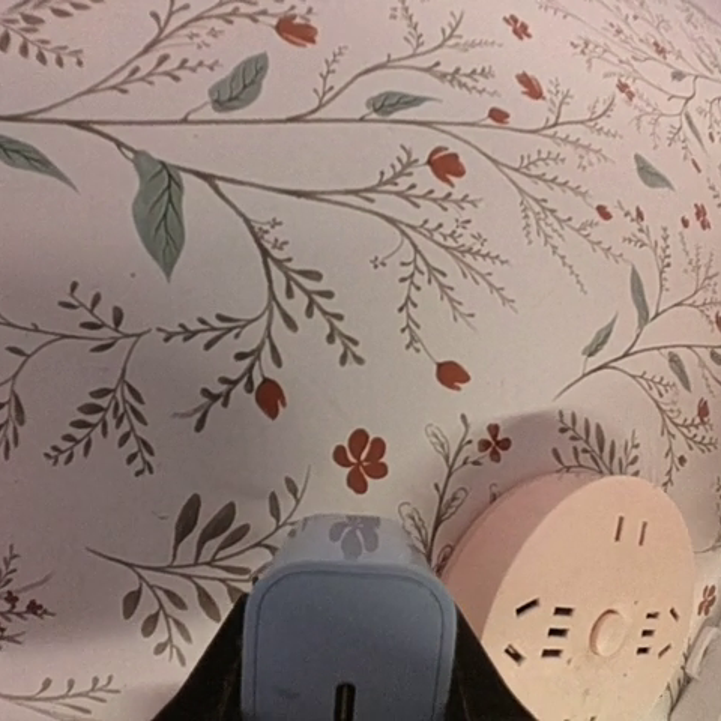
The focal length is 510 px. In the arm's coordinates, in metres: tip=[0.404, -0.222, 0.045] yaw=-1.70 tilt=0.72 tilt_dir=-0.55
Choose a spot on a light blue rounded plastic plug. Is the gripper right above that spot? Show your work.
Light blue rounded plastic plug: pixel (346, 624)
Going straight down, the gripper lands at: (294, 572)
Offset right in the image ≈ -0.012 m (as if seen from straight overhead; perspective puts the point's pixel right of the landing spot)
Offset up in the image ≈ 0.010 m (as if seen from straight overhead; perspective puts the point's pixel below the landing spot)
Image right, in the arm's axes = (cos(yaw), sin(yaw)) = (cos(-1.70), sin(-1.70)) = (-0.129, -0.992)
Image up, in the arm's axes = (-sin(yaw), cos(yaw)) = (0.992, -0.129)
Move = offset right × image right + offset up × image up = -0.012 × (-0.129, -0.992) + 0.010 × (0.992, -0.129) = (0.011, 0.011) m
Goal = tip + move = (0.404, -0.222) + (0.011, 0.011) = (0.415, -0.211) m
Length of the move = √(0.011² + 0.011²) = 0.016 m
Lined up (within 0.02 m)? 0.016 < 0.02, so yes
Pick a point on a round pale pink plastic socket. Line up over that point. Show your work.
Round pale pink plastic socket: pixel (582, 603)
Going straight down, the gripper lands at: (294, 572)
Offset right in the image ≈ 0.076 m
Offset up in the image ≈ -0.014 m
Image right, in the arm's axes = (cos(yaw), sin(yaw)) = (cos(-1.70), sin(-1.70)) = (-0.129, -0.992)
Image up, in the arm's axes = (-sin(yaw), cos(yaw)) = (0.992, -0.129)
Move = offset right × image right + offset up × image up = 0.076 × (-0.129, -0.992) + (-0.014) × (0.992, -0.129) = (-0.024, -0.074) m
Goal = tip + move = (0.404, -0.222) + (-0.024, -0.074) = (0.380, -0.296) m
Length of the move = √((-0.024)² + (-0.074)²) = 0.078 m
Lined up before the move (within 0.02 m)? 0.078 ≥ 0.02, so no
